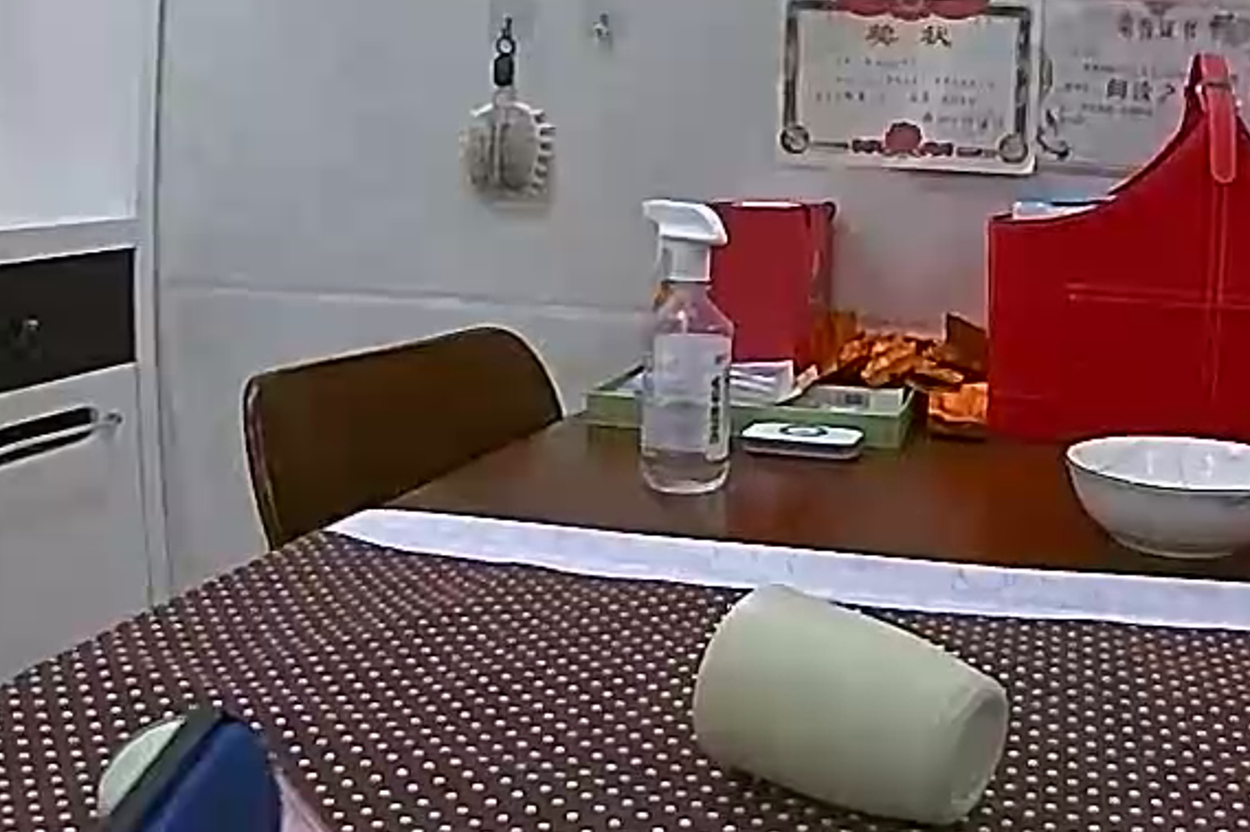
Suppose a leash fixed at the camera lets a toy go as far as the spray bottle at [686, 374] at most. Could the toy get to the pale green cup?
Yes.
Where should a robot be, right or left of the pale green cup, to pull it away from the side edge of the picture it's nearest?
Left.
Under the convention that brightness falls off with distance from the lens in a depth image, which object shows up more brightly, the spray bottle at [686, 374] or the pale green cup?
The pale green cup.
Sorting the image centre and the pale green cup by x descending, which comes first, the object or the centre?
The object.
